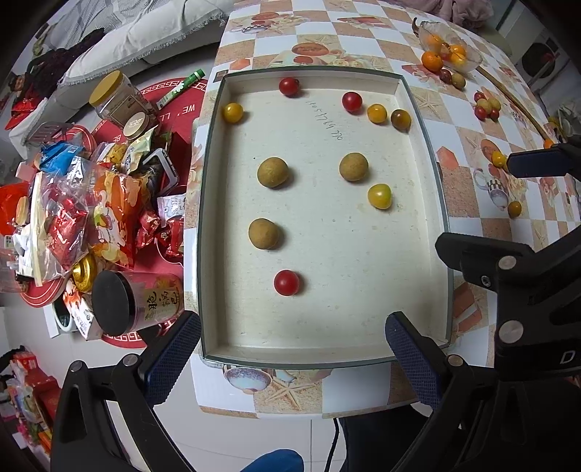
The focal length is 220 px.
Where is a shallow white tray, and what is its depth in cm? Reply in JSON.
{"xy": [366, 263], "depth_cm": 18.9}
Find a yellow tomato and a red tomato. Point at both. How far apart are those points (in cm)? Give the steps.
Yellow tomato: at (380, 194), depth ≈ 17.7 cm
Red tomato: at (287, 282), depth ≈ 17.2 cm
Offset across the image ≈ 10.7 cm
Depth offset = 17.7 - 17.2 = 0.5 cm
Distance = √(offset across the image² + depth offset²) = √(10.7² + 0.5²) = 10.7 cm
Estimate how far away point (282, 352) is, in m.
0.179
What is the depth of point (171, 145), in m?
0.365
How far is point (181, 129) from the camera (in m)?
0.436
